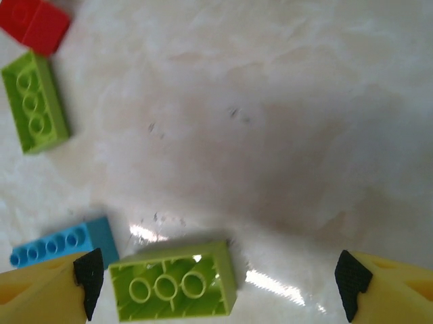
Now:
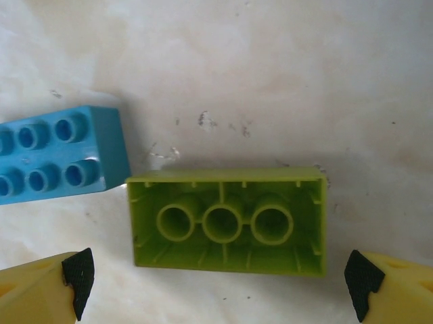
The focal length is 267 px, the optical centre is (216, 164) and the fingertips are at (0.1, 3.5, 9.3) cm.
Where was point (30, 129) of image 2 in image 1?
[54, 241]
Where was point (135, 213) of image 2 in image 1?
[116, 287]
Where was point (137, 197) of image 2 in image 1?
[116, 276]
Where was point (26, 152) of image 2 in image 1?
[52, 255]
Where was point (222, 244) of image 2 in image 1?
[169, 301]
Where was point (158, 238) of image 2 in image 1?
[134, 302]
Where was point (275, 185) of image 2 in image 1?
[190, 260]
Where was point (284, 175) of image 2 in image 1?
[192, 253]
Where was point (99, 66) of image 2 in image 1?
[93, 192]
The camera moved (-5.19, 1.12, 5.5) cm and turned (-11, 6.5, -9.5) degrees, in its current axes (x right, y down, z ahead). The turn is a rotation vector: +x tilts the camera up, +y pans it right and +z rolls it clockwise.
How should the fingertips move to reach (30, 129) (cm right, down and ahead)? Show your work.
Same point in image 1: (54, 241)
Lens distortion: small
With the camera's turn undone = (54, 241) rotated by (11, -6.5, 9.5) degrees = (8, 161)
Disparity in y = 161 - 129 = 32 px
Pixels from centre = 161 - 164 = -3 px
Depth = (focal length * move down - pixels from centre * move ahead) / disparity = (267 * 1.12 - (-3) * 5.5) / 32 = (299.04 - (-16.5)) / 32 = 315.54 / 32 = 9.9 cm
Right of the camera = (x - centre x) * depth / focal length = (30 - 216) * 9.9 / 267 = -6.9 cm
Down from the camera = (y - centre y) * depth / focal length = (129 - 164) * 9.9 / 267 = -1.3 cm
Offset = (right, down, depth) - fingertips = (-6.9, -1.3, 9.9) - (0.1, 3.5, 9.3) = (-7.0, -4.8, 0.6) cm
Between the fingers? no
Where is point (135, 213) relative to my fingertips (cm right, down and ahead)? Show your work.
Same point in image 1: (116, 287)
Lens distortion: small
With the camera's turn undone = (116, 287) rotated by (11, -6.5, 9.5) degrees = (72, 214)
Disparity in x = 72 - 135 = -63 px
Pixels from centre = 72 - 216 = -144 px
Depth = (focal length * move right - pixels from centre * move ahead) / disparity = (267 * (-5.19) - (-144) * 5.5) / (-63) = (-1385.73 - (-792)) / (-63) = -593.73 / (-63) = 9.4 cm
Right of the camera = (x - centre x) * depth / focal length = (135 - 216) * 9.4 / 267 = -2.9 cm
Down from the camera = (y - centre y) * depth / focal length = (213 - 164) * 9.4 / 267 = 1.7 cm
Offset = (right, down, depth) - fingertips = (-2.9, 1.7, 9.4) - (0.1, 3.5, 9.3) = (-3.0, -1.8, 0.1) cm
Between the fingers? maybe
